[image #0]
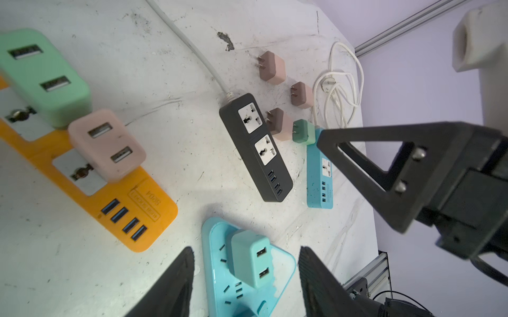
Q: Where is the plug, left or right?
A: left
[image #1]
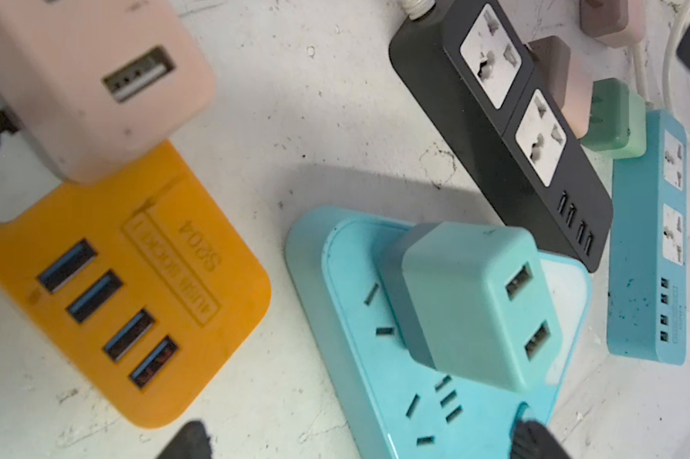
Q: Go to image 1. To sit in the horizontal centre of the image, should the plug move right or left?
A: left
